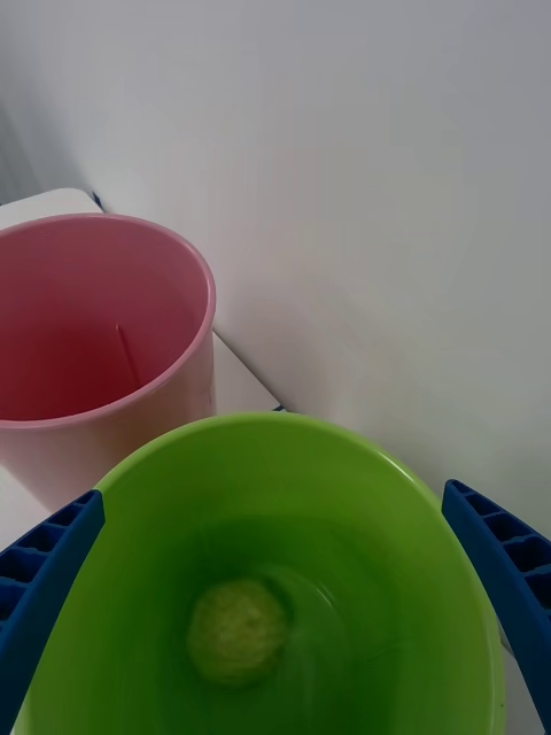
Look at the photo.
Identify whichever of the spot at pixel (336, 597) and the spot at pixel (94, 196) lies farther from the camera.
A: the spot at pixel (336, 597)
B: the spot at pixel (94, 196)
B: the spot at pixel (94, 196)
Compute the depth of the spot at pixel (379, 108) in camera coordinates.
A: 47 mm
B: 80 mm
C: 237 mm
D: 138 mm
C: 237 mm
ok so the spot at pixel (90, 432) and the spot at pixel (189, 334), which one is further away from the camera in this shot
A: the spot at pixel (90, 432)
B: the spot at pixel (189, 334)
B: the spot at pixel (189, 334)
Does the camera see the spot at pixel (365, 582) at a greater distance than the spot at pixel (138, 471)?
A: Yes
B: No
A: Yes
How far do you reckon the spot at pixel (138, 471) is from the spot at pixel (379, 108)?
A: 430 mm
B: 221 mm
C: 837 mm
B: 221 mm
